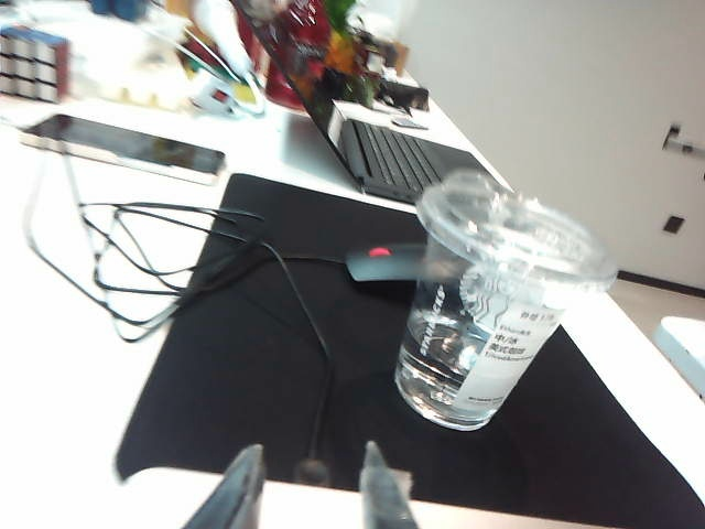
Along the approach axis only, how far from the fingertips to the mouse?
Roughly 25.6 cm.
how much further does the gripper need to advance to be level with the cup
Approx. 11.8 cm.
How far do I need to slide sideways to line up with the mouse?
2.0 cm to the right, more or less.
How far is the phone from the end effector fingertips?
Estimated at 43.7 cm.
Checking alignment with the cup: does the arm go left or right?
Right.
